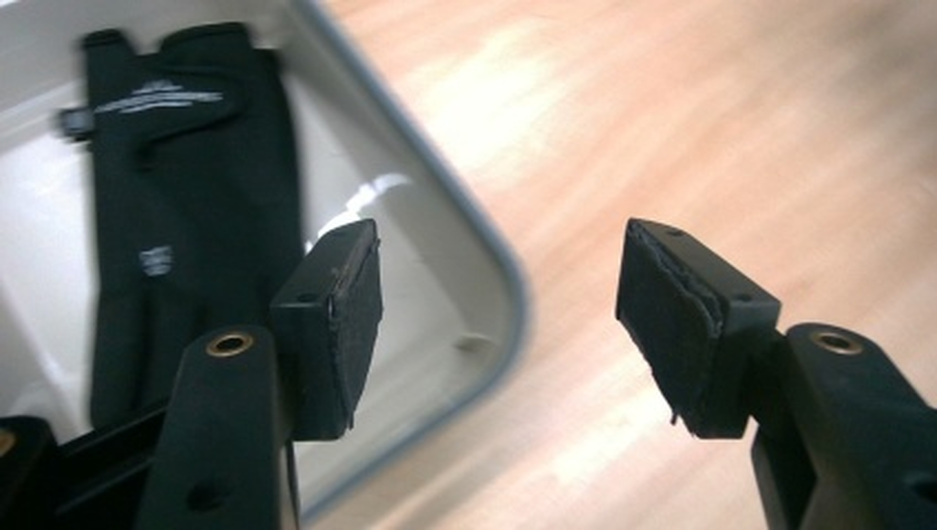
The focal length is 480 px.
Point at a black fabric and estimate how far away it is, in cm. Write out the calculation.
Position in the image: (193, 149)
Opposite edges: (98, 226), (297, 221)
Size in pixels = √((297 - 98)² + (226 - 221)²) = 199 px
Physical size ≈ 9.2 cm
Depth = focal length × physical size / size in pixels = 480 × 9.2 / 199 = 22.2 cm
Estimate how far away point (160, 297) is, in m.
0.212
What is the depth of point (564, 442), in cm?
24.4
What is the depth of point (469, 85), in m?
0.295
